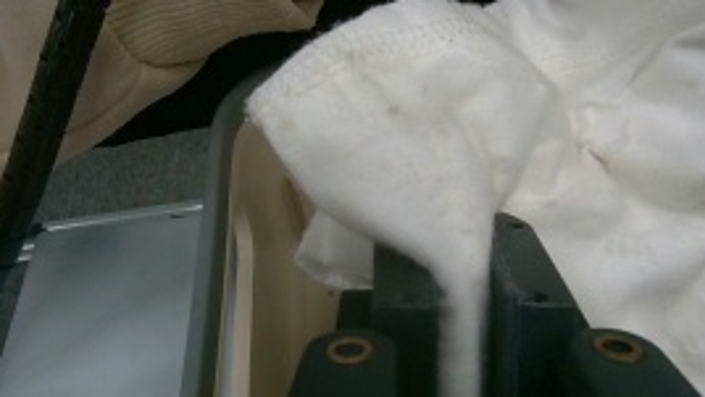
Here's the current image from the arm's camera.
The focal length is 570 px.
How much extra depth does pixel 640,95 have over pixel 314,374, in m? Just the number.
0.078
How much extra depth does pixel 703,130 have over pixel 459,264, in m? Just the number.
0.051
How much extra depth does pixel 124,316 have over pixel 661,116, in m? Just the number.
0.111
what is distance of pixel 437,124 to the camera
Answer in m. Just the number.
0.097
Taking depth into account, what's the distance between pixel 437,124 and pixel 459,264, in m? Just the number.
0.024
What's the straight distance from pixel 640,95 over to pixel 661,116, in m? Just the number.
0.008
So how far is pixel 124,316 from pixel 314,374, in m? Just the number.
0.210
